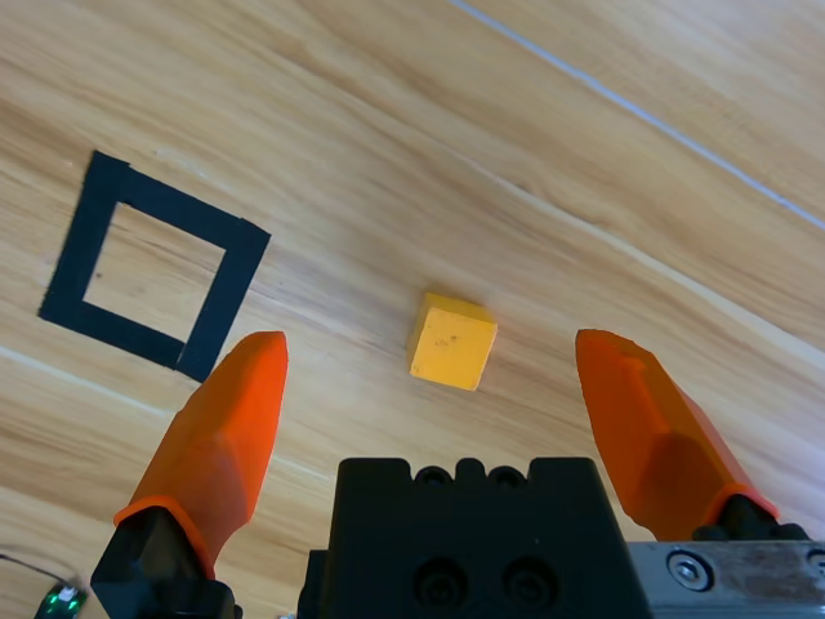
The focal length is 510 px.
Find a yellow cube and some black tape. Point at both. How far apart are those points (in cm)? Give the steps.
Yellow cube: pixel (451, 341), depth ≈ 27.2 cm
Black tape: pixel (110, 183), depth ≈ 27.4 cm
Difference across the image ≈ 20.6 cm
Depth difference = 27.4 − 27.2 = 0.2 cm
Distance = √(difference across the image² + depth difference²) = √(20.6² + 0.2²) = 20.6 cm
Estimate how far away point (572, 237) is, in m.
0.300
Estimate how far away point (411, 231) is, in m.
0.293
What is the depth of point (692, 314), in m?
0.319
